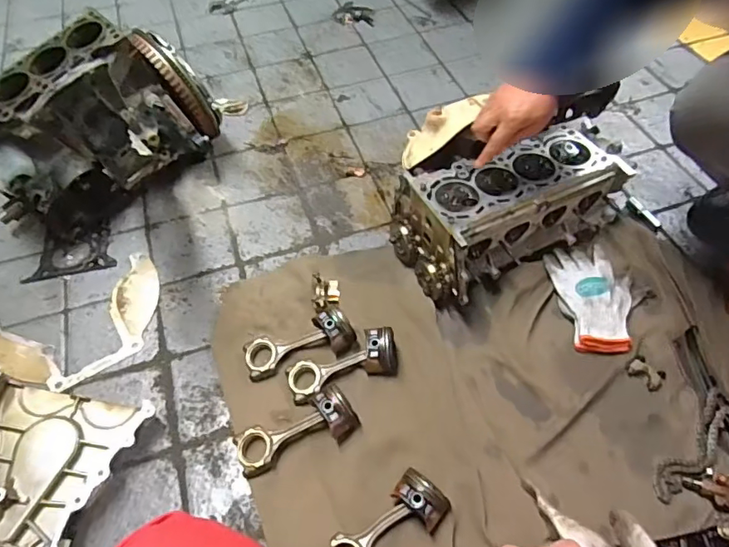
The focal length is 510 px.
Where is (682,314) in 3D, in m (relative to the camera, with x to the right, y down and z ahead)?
(0.509, 0.066, 0.820)

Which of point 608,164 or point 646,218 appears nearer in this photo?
point 608,164

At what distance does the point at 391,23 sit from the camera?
128.7 cm

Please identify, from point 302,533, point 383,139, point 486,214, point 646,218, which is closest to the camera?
point 302,533

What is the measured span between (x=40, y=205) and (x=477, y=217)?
0.721 meters

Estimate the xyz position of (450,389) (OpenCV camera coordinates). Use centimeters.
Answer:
(13.1, 17.6, 77.7)

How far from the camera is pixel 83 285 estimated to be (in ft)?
2.933

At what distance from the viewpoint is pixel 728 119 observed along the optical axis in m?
0.663

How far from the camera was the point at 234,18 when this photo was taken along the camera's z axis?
131.3 cm

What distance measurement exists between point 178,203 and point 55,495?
538mm

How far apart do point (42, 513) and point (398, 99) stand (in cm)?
98.3

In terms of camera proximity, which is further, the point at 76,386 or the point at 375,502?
the point at 76,386

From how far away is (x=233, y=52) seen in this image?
125.2 cm

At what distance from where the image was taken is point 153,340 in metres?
0.840

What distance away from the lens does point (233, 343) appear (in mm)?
826

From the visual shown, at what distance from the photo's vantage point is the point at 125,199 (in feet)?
3.242

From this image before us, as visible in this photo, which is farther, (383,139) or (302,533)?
(383,139)

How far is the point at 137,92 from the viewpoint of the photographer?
0.876 metres

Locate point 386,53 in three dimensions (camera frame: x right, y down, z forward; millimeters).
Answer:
(52, -527, 1230)

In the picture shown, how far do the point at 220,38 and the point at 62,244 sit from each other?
0.660m

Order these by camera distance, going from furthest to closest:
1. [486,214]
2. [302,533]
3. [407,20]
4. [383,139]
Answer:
[407,20] > [383,139] > [486,214] > [302,533]

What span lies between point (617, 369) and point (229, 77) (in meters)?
1.018

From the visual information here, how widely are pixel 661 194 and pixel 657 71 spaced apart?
1.144 ft
